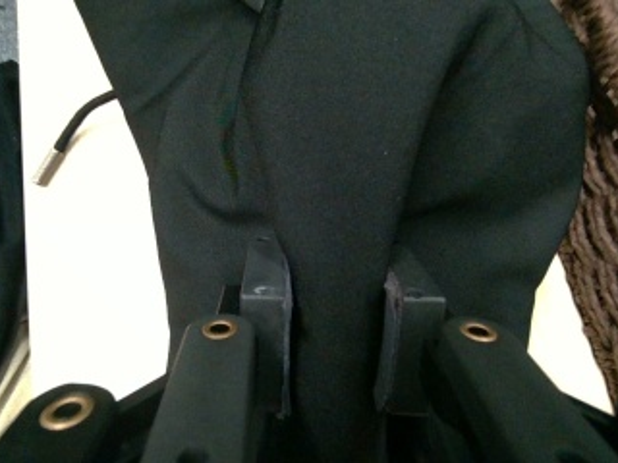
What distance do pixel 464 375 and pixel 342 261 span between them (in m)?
0.03

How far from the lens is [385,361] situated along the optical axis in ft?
0.26

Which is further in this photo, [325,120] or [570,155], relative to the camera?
[570,155]

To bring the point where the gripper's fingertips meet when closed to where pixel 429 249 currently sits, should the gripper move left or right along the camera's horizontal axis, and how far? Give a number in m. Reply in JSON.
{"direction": "right", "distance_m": 0.029}

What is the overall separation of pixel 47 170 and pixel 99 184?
26 millimetres

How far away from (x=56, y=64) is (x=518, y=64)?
219 mm

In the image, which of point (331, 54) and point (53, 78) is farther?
point (53, 78)

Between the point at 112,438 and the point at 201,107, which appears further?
the point at 201,107

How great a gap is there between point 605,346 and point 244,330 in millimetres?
184

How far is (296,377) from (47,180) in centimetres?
17.9

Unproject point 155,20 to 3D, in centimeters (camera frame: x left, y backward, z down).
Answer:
(6.1, -16.1, -8.4)

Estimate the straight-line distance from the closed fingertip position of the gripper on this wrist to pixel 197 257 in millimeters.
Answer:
41

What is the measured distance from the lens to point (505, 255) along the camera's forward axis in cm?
11.4

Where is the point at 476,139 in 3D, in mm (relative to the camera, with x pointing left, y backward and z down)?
(-40, -103, -22)

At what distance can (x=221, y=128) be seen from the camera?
0.448ft

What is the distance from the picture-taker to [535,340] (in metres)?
0.20

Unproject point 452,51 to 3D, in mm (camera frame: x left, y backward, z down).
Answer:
(-26, -79, -33)

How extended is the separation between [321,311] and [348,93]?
0.135ft

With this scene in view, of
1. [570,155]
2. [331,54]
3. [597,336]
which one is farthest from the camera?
[597,336]

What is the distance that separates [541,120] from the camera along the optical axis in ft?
0.39

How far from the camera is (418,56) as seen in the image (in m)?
0.08

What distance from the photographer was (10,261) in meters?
0.24

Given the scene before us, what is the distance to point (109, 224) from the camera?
194mm

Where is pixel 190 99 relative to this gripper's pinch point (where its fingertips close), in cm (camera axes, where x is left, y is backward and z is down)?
(4.4, -3.4, -5.4)

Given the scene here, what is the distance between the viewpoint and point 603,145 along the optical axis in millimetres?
170

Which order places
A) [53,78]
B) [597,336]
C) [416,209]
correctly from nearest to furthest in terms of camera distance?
[416,209]
[597,336]
[53,78]

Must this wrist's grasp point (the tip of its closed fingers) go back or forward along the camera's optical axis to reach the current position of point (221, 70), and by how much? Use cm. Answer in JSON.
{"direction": "forward", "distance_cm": 3.7}
